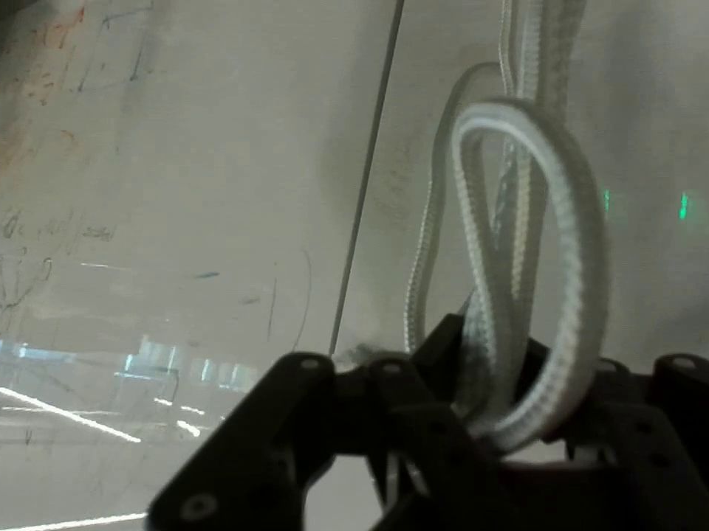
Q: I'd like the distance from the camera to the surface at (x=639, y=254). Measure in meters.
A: 0.237 meters
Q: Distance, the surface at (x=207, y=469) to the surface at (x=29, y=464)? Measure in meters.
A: 0.470 meters
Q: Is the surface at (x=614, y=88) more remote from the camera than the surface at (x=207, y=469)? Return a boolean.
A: true
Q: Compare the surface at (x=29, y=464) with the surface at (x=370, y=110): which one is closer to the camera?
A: the surface at (x=370, y=110)
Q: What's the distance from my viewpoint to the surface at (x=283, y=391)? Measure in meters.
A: 0.114 meters
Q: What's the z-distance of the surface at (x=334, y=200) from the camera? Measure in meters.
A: 0.352 meters
